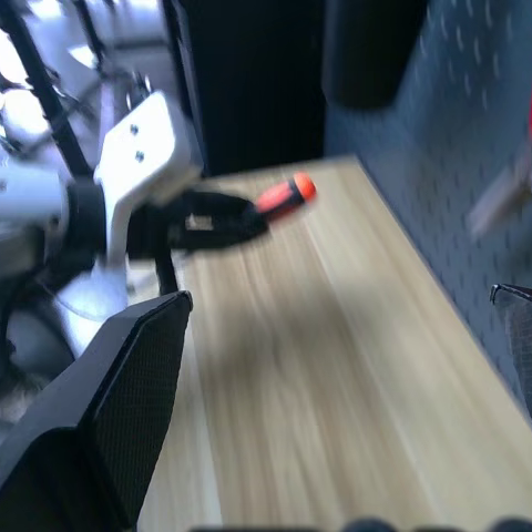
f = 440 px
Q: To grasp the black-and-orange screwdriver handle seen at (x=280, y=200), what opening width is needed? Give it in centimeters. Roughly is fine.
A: ~2 centimeters.
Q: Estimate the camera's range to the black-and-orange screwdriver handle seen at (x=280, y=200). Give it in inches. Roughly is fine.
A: ~13 inches.
